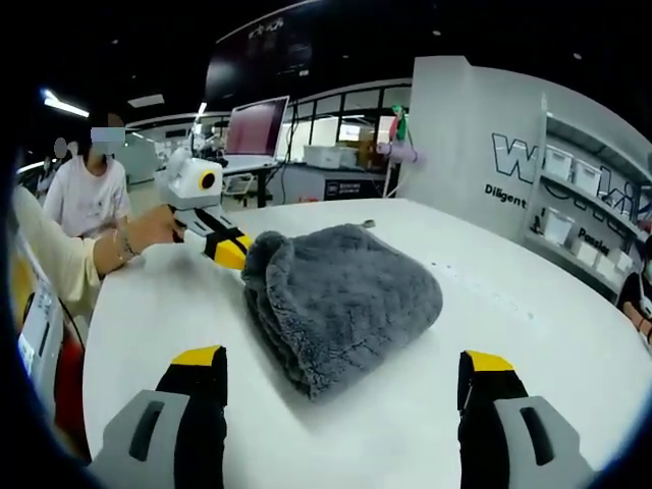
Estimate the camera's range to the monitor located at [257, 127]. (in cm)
about 65.7 cm

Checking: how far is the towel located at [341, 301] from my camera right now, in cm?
about 16.7 cm

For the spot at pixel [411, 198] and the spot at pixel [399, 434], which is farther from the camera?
the spot at pixel [411, 198]

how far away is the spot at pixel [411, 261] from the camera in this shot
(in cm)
about 22.8 cm

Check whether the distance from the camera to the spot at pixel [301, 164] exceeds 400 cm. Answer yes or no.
no

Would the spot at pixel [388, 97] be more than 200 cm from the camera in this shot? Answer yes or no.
yes

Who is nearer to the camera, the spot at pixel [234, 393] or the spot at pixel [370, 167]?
the spot at pixel [234, 393]

